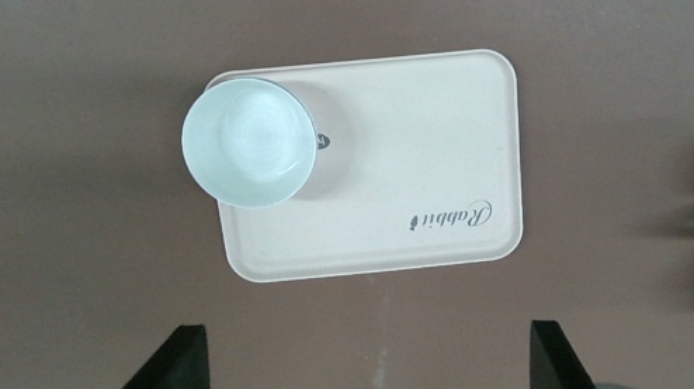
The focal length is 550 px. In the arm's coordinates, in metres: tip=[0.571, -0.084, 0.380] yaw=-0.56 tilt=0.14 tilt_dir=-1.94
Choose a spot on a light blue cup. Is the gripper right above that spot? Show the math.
Light blue cup: at (250, 135)
Where the gripper would land: (385, 104)
Offset right in the image ≈ -0.130 m
Offset up in the image ≈ -0.024 m
Image right, in the arm's axes = (cos(yaw), sin(yaw)) = (cos(-0.56), sin(-0.56)) = (0.847, -0.531)
Image up, in the arm's axes = (-sin(yaw), cos(yaw)) = (0.531, 0.847)
Move = offset right × image right + offset up × image up = -0.130 × (0.847, -0.531) + (-0.024) × (0.531, 0.847) = (-0.123, 0.049) m
New position = tip + move = (0.571, -0.084) + (-0.123, 0.049) = (0.448, -0.035) m
Distance to move = √((-0.123)² + 0.049²) = 0.132 m
Lined up (within 0.02 m)? 0.132 ≥ 0.02, so no
